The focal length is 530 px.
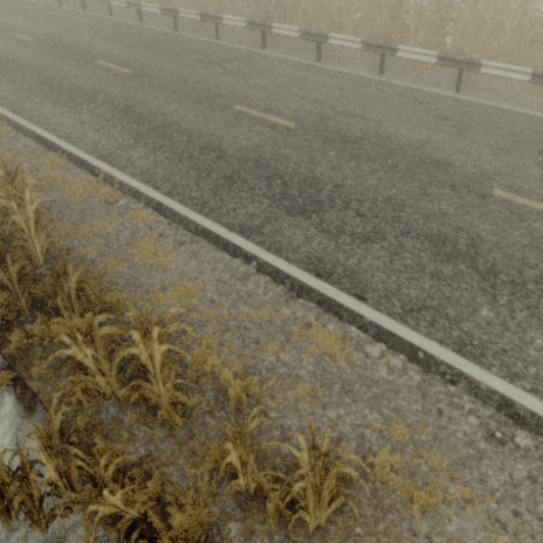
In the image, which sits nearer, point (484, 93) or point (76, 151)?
point (76, 151)

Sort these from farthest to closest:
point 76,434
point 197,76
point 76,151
1. point 197,76
2. point 76,151
3. point 76,434

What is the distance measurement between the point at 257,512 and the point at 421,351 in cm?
283

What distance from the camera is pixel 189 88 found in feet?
43.4

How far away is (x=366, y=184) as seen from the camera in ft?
32.3

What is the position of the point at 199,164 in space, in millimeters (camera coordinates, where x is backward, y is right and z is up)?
(-10483, -1477, 2188)

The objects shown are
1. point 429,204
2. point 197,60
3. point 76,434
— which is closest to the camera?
point 76,434

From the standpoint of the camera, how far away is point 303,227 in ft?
29.6

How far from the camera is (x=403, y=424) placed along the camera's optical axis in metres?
6.75

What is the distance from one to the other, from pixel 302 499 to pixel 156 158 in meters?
7.24

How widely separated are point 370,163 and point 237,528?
6.83 m

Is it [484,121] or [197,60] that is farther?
[197,60]

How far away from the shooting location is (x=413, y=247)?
8.64 metres

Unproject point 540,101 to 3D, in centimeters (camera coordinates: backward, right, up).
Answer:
(-1287, 600, 399)

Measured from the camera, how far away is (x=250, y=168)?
33.9 ft

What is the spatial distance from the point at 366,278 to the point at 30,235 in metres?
5.25

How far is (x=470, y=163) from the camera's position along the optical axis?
10367mm

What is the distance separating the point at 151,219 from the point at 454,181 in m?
5.38

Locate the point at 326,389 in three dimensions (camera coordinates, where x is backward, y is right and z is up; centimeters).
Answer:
(-703, 59, -135)

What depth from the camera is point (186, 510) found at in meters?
5.68

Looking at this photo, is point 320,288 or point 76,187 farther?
point 76,187

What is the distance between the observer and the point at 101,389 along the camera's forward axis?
6.50m

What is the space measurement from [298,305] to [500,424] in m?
2.66
